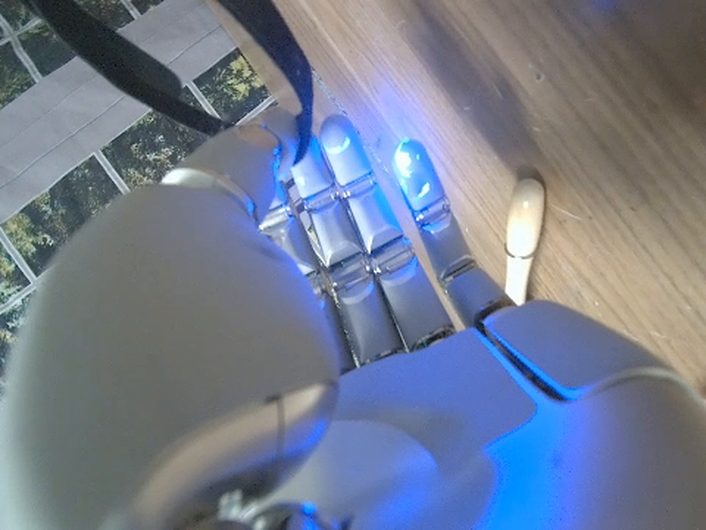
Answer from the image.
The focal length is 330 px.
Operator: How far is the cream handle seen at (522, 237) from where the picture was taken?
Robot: 0.173 metres
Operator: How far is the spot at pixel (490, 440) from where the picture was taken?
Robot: 0.058 metres
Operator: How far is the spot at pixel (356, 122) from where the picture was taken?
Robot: 0.333 metres
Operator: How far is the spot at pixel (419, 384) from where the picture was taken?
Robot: 0.073 metres
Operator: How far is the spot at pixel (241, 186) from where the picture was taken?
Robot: 0.087 metres
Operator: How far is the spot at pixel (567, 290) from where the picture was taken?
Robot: 0.191 metres
